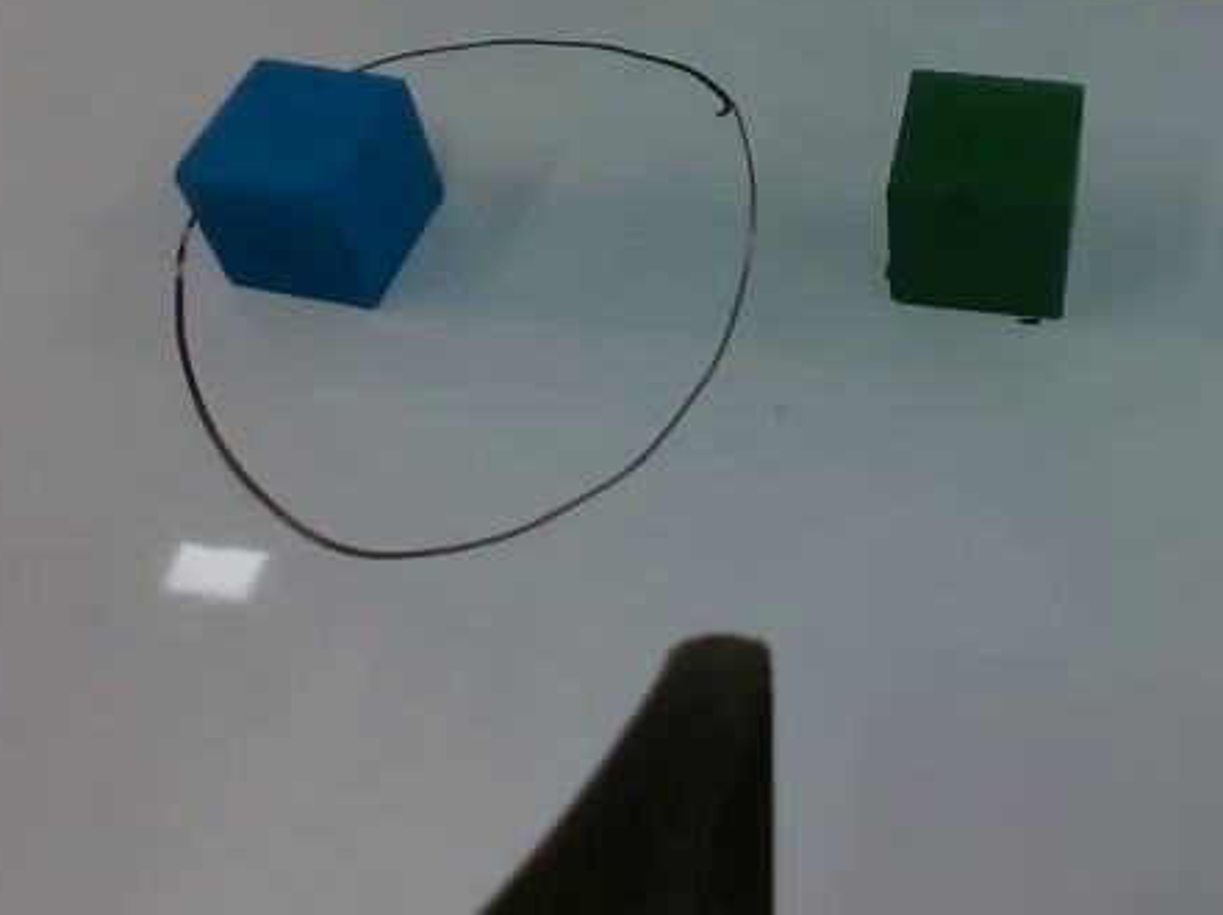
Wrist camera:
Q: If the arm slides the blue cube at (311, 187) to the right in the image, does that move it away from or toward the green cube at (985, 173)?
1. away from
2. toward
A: 2
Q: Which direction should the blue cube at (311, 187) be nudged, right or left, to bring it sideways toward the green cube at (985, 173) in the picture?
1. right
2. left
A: 1
